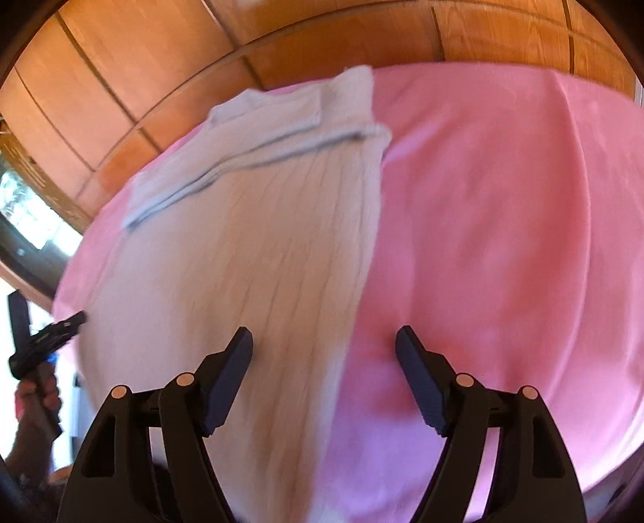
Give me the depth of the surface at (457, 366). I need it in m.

0.096 m

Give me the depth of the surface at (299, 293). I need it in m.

0.145 m

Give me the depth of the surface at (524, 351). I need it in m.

0.085 m

